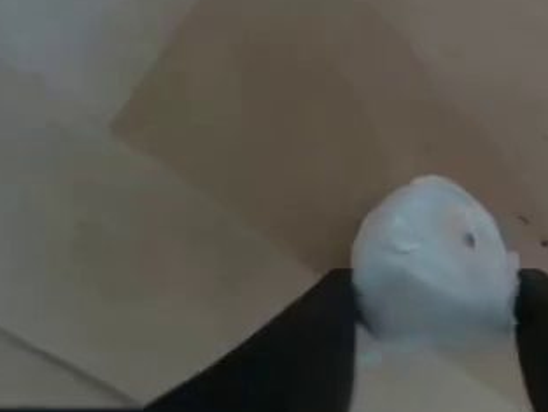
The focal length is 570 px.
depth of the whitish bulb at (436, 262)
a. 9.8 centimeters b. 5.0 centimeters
a
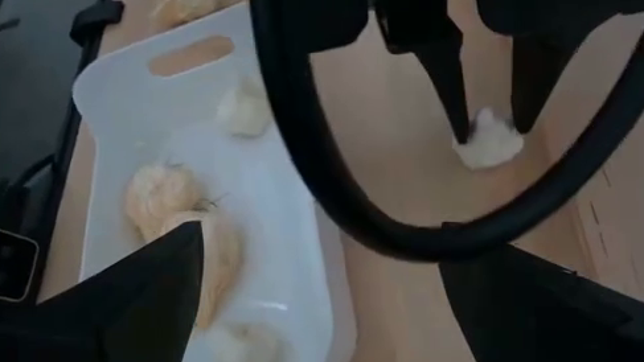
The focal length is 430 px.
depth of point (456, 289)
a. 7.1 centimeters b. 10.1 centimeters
b
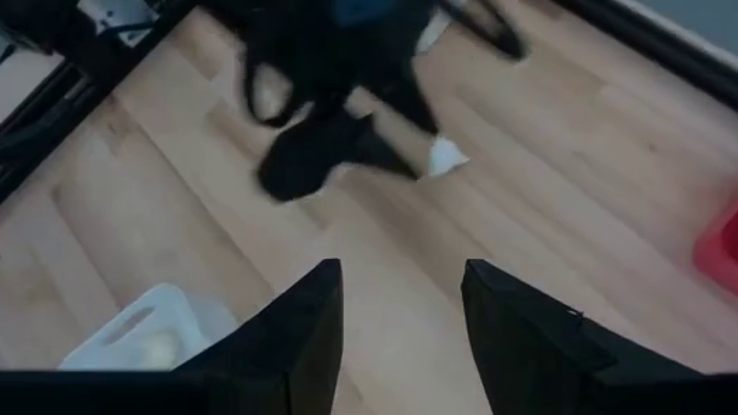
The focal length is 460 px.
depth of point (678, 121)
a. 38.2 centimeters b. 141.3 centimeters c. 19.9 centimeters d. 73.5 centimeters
a
